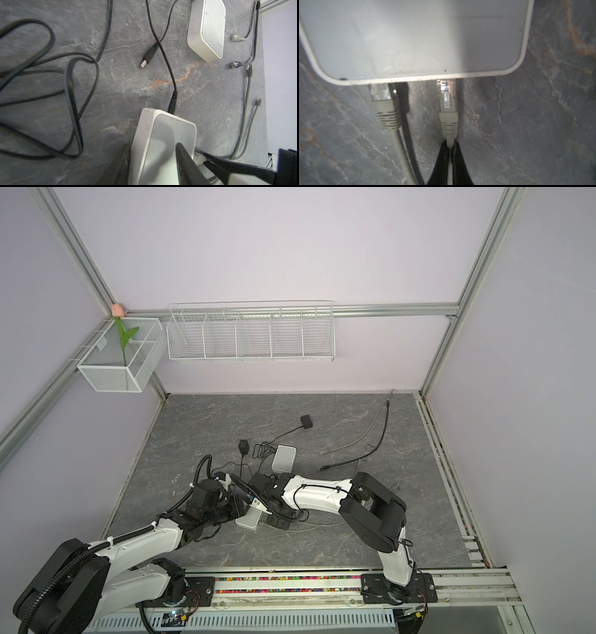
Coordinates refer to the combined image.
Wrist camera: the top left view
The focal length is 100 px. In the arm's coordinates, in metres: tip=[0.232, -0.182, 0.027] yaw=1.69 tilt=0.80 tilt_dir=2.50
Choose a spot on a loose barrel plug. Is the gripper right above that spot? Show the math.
Loose barrel plug: at (147, 57)
Going straight down, the gripper lands at: (149, 151)
Gap right in the picture: about 0.004 m
Gap up in the picture: about 0.085 m
Picture right, in the arm's axes = (cos(yaw), sin(yaw)) = (cos(1.69), sin(1.69)) = (-0.119, 0.993)
Picture up, in the arm's axes = (-sin(yaw), cos(yaw)) = (-0.993, -0.119)
Move = gap right * picture right + gap up * picture up = 0.004 * (-0.119, 0.993) + 0.085 * (-0.993, -0.119) = (-0.085, -0.006) m
Goal = tip + move = (0.232, -0.182) + (-0.085, -0.006) = (0.147, -0.188) m
Distance to move = sqrt((-0.085)^2 + (-0.006)^2) = 0.085 m
Lined up (within 0.02 m)? 0.085 >= 0.02, so no
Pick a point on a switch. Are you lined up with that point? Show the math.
Switch: at (165, 140)
Going straight down, the gripper lands at: (149, 151)
Gap right in the picture: about 0.007 m
Gap up in the picture: about 0.010 m
Picture right, in the arm's axes = (cos(yaw), sin(yaw)) = (cos(1.69), sin(1.69)) = (-0.119, 0.993)
Picture up, in the arm's axes = (-sin(yaw), cos(yaw)) = (-0.993, -0.119)
Move = gap right * picture right + gap up * picture up = 0.007 * (-0.119, 0.993) + 0.010 * (-0.993, -0.119) = (-0.011, 0.006) m
Goal = tip + move = (0.232, -0.182) + (-0.011, 0.006) = (0.221, -0.176) m
Distance to move = sqrt((-0.011)^2 + 0.006^2) = 0.013 m
Lined up (within 0.02 m)? 0.013 < 0.02, so yes
